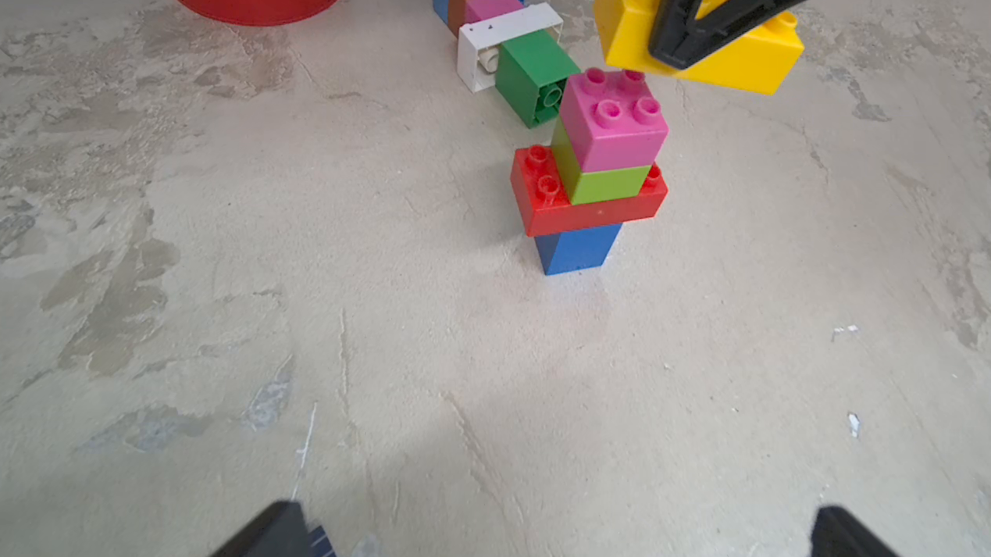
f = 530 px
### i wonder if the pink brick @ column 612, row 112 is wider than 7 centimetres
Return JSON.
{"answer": false}

